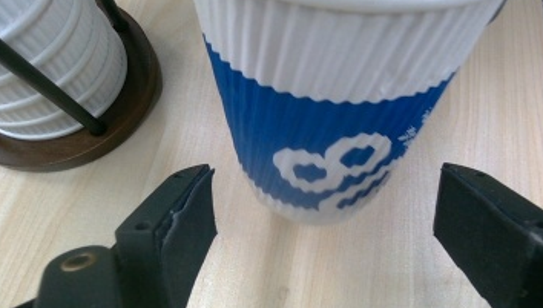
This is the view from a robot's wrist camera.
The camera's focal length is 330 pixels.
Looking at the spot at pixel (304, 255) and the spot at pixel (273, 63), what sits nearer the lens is the spot at pixel (273, 63).
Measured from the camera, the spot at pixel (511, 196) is 2.9 inches away.
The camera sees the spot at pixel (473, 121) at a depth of 7.6 inches.
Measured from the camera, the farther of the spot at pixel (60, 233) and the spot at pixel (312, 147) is the spot at pixel (60, 233).
